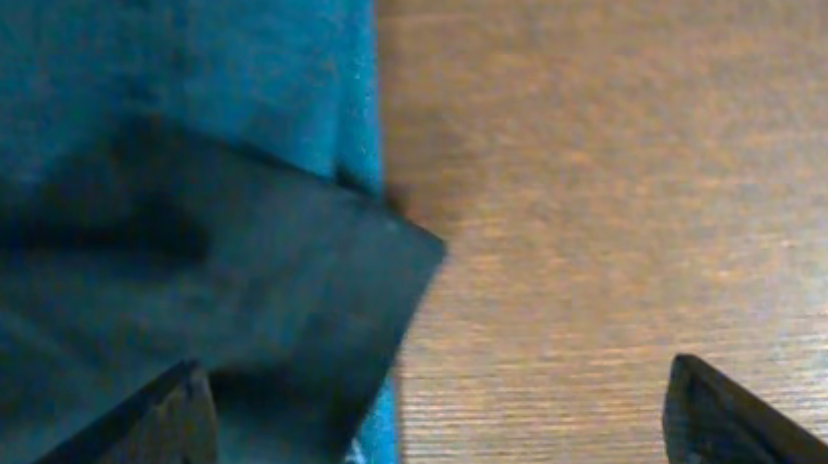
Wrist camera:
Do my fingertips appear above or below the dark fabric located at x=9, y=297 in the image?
below
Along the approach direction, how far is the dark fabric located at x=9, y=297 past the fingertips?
roughly 5.1 centimetres
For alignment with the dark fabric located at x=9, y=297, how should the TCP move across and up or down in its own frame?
left by 10.0 centimetres, down by 2.3 centimetres
